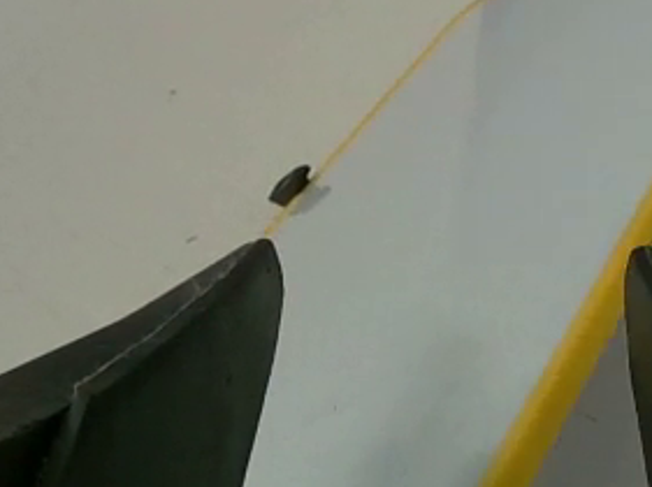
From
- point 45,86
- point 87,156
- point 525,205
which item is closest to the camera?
point 525,205

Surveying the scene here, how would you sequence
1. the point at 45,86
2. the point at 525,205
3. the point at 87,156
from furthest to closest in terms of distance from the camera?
the point at 45,86 > the point at 87,156 > the point at 525,205

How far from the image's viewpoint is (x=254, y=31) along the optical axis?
0.61m

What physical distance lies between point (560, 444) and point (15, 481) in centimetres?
30.8

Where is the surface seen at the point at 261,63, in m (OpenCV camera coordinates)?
(-0.040, -0.114, 0.583)

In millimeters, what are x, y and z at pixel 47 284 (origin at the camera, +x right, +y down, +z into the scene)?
(-145, 20, 520)

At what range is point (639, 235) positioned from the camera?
173 mm

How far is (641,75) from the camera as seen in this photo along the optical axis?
22.9 cm

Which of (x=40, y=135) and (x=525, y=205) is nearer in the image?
(x=525, y=205)

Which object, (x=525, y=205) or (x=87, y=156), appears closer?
(x=525, y=205)

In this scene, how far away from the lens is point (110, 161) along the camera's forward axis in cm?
57.2

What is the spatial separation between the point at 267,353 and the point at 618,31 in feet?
0.60

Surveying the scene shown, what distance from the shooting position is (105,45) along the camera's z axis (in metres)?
0.66

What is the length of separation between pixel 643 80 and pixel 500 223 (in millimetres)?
54

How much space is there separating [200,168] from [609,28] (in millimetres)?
303

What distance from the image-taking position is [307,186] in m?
0.48

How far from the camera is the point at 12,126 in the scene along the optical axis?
63.4 cm

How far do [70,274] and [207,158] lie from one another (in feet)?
0.32

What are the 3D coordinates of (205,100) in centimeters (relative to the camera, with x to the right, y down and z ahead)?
(-7.3, -8.9, 57.7)

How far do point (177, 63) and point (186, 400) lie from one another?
1.738ft

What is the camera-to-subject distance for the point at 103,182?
0.56 meters

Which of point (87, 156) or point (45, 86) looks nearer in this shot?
point (87, 156)

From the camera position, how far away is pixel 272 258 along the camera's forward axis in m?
0.14
